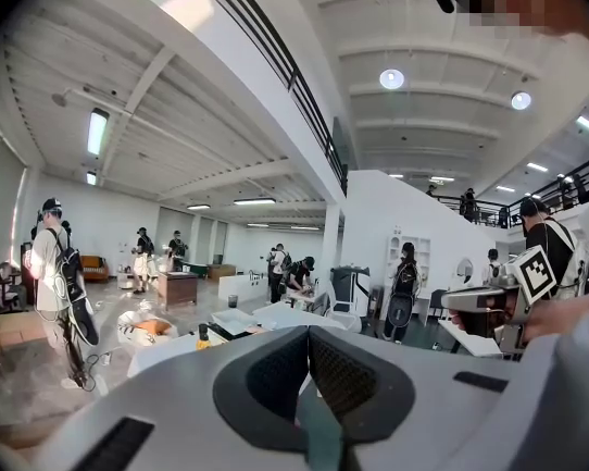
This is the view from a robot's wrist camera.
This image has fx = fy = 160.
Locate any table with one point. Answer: (252,321)
